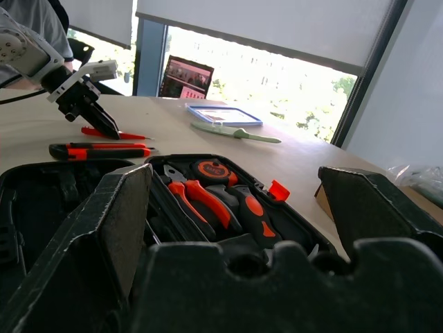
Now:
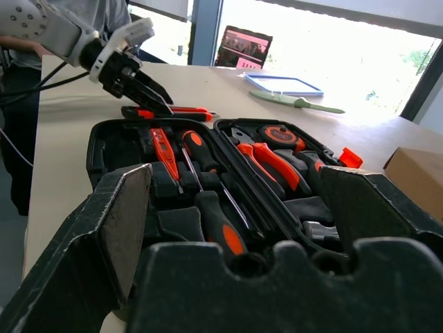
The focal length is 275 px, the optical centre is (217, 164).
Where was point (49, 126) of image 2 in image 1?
out of view
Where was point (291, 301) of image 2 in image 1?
on the gripper
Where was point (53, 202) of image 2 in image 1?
out of view
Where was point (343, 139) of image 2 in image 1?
[278, 168]
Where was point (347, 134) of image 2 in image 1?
[282, 164]
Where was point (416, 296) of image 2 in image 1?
on the gripper
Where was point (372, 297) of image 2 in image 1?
on the gripper
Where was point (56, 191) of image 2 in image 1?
out of view
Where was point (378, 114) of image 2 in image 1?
[311, 142]
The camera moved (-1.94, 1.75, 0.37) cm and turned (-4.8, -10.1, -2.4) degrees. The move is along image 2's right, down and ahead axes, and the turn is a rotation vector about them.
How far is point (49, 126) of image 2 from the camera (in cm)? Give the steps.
Match in image 1: out of view, so can't triangulate
Depth ≈ 34.9 cm
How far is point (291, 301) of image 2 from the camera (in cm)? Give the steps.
Match in image 1: it moves with the camera, so can't triangulate
Depth ≈ 4.2 cm
